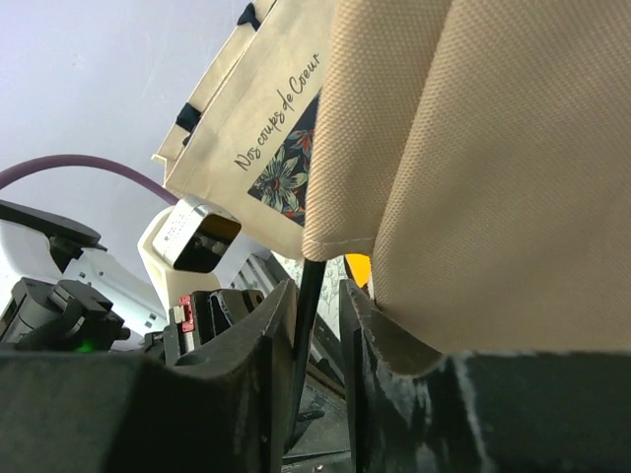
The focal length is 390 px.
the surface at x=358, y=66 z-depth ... 0.099 metres
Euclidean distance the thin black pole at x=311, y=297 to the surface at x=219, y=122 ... 0.399 metres
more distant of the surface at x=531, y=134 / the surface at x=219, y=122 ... the surface at x=219, y=122
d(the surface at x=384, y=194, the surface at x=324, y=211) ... 0.020 metres
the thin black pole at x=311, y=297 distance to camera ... 0.137 metres
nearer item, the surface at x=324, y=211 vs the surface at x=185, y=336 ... the surface at x=324, y=211
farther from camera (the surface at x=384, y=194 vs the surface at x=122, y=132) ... the surface at x=122, y=132
